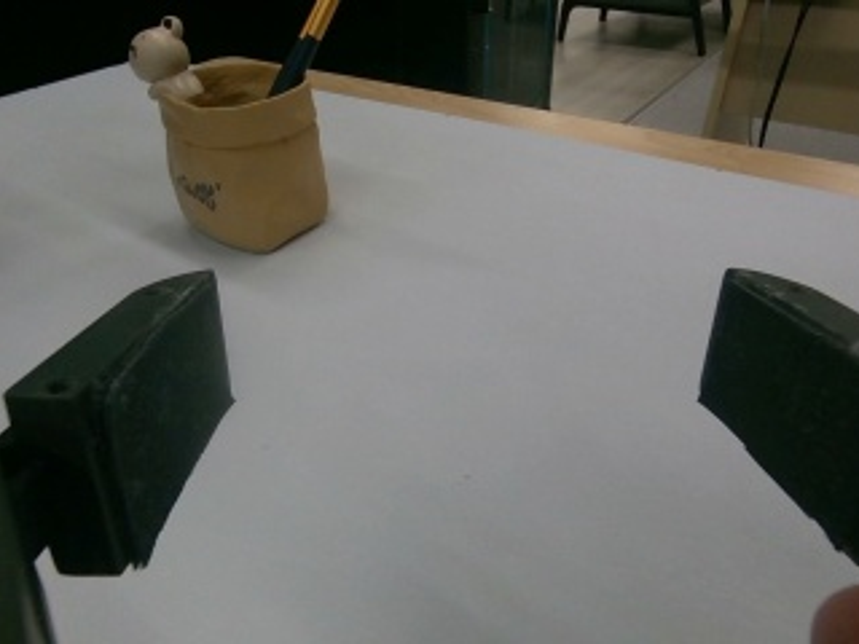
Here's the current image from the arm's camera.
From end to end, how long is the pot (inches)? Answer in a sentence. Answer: Judging from the image, the pot is about 4.2 in long.
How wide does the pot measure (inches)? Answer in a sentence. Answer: The real-world width of the pot is close to 2.9 in.
